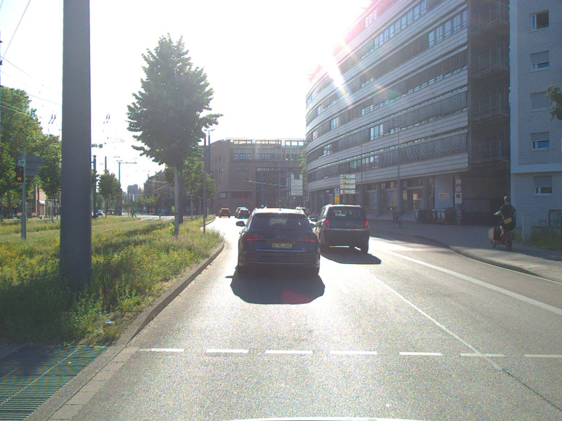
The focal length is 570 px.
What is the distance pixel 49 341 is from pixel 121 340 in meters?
0.78

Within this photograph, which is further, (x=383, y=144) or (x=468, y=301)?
(x=383, y=144)

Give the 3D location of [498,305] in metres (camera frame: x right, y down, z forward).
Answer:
(3.65, 1.52, 9.38)

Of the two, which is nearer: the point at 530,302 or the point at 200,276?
the point at 530,302

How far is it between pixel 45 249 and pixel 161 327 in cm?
1203

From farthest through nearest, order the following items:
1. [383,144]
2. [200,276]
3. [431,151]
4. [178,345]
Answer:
[383,144] > [431,151] > [200,276] > [178,345]

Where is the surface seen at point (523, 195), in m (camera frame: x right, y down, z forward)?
(18.06, -1.03, 41.58)

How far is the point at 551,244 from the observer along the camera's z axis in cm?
2092

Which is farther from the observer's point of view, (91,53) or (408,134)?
(408,134)

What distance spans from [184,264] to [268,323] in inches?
199

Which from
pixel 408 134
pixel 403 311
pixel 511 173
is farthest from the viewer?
pixel 408 134

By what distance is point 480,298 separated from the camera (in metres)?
10.2

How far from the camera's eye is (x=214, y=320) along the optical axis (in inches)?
314

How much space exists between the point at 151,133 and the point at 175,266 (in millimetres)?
6799

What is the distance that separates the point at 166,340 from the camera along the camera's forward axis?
22.3 feet

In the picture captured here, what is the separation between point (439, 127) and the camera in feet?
164

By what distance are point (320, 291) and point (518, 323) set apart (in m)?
3.92

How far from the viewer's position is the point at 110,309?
26.4 ft

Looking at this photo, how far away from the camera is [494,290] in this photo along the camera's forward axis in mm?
11034

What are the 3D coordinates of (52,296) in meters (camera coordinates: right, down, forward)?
(-2.84, 1.02, 7.17)

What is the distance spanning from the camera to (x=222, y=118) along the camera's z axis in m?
19.2

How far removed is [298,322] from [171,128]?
37.8 feet

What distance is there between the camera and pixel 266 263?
11.4m
